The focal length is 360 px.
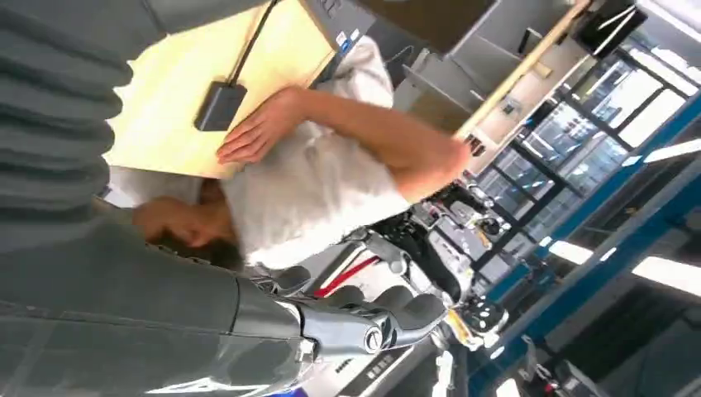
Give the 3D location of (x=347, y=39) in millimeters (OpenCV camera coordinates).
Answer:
(-5, -256, 564)

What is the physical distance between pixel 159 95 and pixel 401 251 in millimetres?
1676

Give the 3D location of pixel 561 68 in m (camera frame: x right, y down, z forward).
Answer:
(1.603, -1.012, 2.697)

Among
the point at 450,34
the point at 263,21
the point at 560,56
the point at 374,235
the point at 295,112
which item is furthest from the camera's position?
the point at 560,56

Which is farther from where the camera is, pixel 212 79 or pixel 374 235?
pixel 374 235

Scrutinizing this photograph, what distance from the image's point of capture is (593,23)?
2606 millimetres

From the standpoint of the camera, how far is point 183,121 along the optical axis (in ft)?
1.464

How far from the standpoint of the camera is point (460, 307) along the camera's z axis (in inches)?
80.09

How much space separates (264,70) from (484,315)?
6.513ft

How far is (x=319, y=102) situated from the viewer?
0.550 m

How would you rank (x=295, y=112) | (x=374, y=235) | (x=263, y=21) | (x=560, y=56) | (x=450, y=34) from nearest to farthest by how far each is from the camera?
1. (x=450, y=34)
2. (x=263, y=21)
3. (x=295, y=112)
4. (x=374, y=235)
5. (x=560, y=56)

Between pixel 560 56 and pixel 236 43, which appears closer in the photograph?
pixel 236 43

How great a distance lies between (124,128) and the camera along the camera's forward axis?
0.388m

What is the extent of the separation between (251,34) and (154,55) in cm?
12.0

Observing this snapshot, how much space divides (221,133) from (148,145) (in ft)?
0.360

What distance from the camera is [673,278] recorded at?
2.472m

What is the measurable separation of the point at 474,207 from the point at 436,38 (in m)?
4.065

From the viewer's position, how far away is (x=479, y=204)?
4.073 metres

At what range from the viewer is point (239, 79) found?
465 mm

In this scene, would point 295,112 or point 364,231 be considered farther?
point 364,231

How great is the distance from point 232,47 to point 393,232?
5.618ft

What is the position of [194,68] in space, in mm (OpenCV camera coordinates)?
(-176, -150, 400)

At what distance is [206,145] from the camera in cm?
51.5
